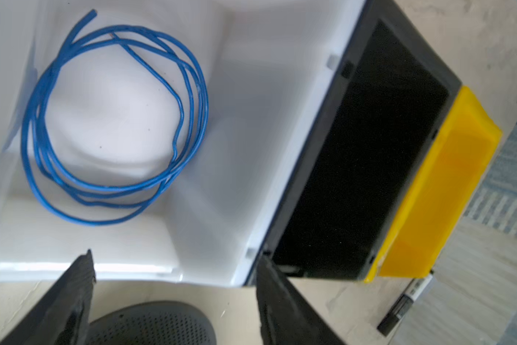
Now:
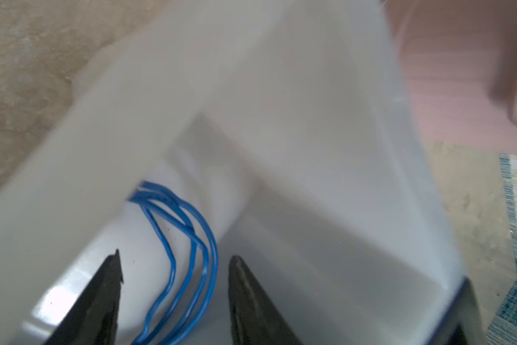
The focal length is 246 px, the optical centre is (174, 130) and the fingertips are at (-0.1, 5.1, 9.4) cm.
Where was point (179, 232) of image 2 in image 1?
[165, 60]
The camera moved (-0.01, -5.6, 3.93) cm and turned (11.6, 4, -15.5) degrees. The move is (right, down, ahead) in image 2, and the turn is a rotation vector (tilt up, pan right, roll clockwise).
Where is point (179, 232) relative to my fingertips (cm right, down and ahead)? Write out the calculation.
Same point in image 1: (165, 60)
Lens distortion: small, but non-square pixels can throw off triangulation
Estimated depth ≈ 12.5 cm
Right of the camera ≈ 0.3 cm
Down from the camera ≈ 4.8 cm
Offset = (right, down, depth) − fingertips = (0.3, 4.8, 12.5) − (-0.1, 5.1, 9.4) = (0.4, -0.3, 3.1) cm
Between the fingers? no
